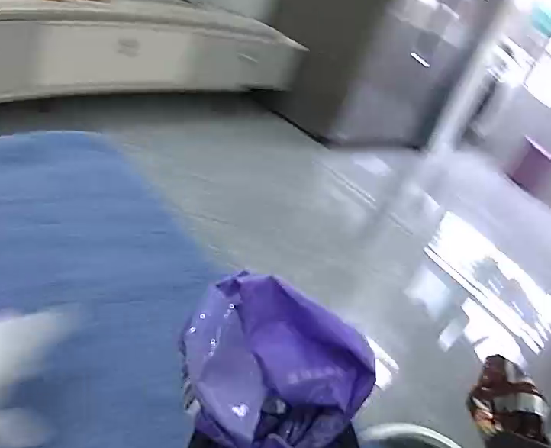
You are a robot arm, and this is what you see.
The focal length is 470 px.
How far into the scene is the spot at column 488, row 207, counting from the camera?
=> Looks like 2.499 meters.
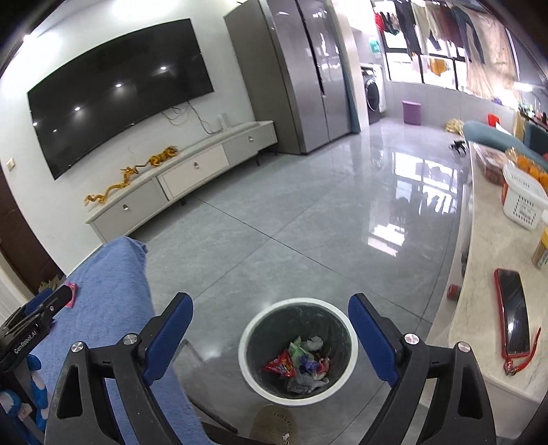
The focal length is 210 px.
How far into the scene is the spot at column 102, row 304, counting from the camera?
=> Looks like 0.319 meters.
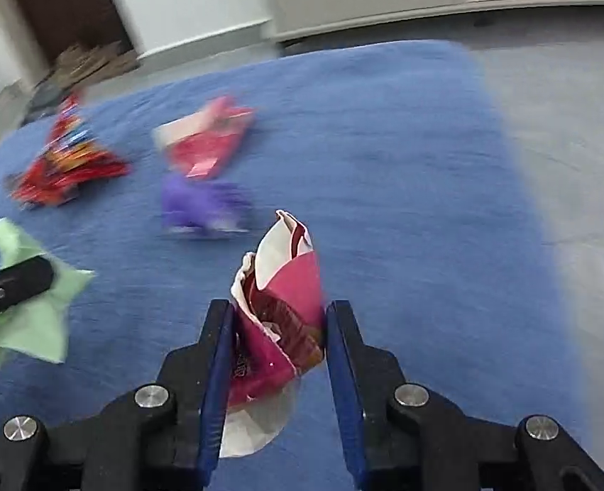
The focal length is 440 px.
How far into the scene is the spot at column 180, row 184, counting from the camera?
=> Looks like 0.265 meters.
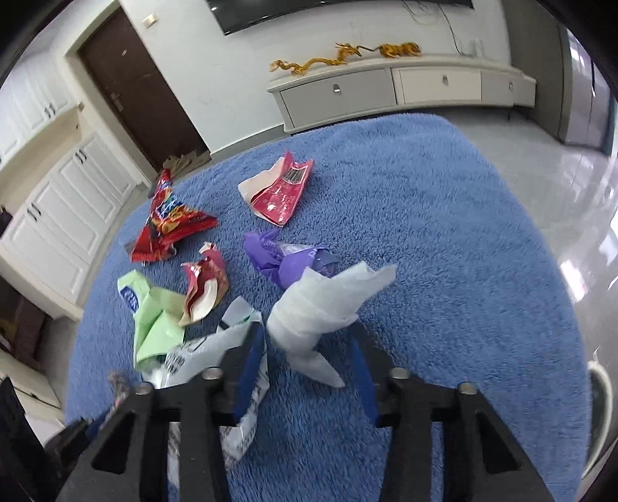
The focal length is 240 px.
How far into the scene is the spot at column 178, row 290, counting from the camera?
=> Looks like 0.201 meters.
